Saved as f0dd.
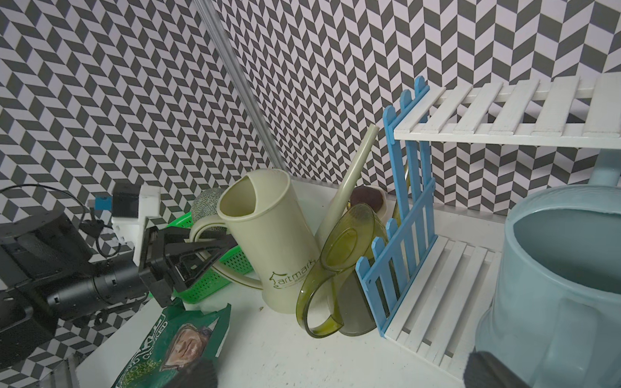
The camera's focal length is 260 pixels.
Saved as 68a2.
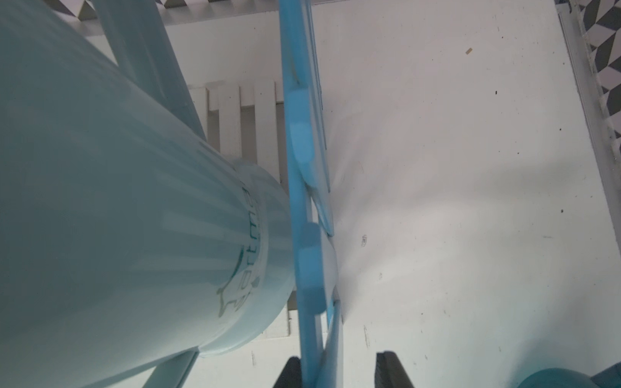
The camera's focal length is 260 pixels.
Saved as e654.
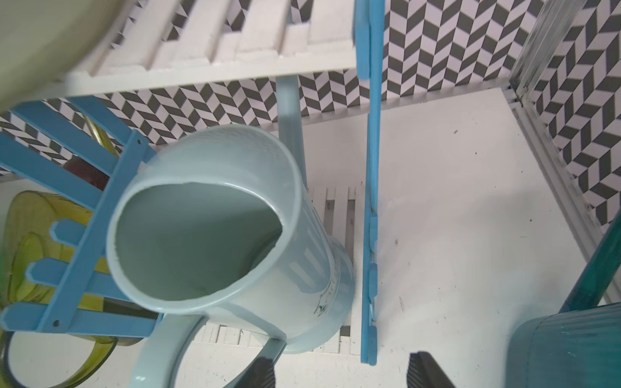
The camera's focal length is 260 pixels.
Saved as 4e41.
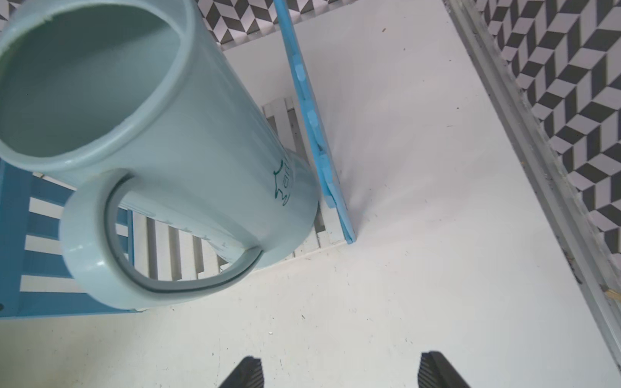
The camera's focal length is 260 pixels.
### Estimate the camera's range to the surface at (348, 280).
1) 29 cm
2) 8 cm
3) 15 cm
1)

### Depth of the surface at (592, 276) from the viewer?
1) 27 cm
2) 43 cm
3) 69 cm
1)

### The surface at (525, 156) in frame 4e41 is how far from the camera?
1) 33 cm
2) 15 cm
1)

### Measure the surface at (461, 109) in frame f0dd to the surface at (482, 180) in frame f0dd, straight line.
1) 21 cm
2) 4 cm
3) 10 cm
1)

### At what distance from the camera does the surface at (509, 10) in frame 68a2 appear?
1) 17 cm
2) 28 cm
2)

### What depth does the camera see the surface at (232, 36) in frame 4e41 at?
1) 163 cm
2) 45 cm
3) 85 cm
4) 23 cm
2)

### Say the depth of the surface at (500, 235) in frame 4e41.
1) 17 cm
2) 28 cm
2)

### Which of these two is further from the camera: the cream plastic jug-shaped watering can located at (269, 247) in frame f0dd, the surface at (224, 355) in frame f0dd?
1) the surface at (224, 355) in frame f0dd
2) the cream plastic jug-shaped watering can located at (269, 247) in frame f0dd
1)

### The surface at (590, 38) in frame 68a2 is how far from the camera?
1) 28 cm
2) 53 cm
1)

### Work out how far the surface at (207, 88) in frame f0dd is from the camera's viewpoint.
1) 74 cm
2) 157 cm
1)

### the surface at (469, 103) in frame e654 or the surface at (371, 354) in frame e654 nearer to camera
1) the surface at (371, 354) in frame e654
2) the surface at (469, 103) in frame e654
1)

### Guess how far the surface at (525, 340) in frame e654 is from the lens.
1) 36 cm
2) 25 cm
2)

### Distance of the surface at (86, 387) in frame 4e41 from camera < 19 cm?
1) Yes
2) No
2)

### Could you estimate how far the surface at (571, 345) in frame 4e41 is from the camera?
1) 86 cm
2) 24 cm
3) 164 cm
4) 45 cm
2)

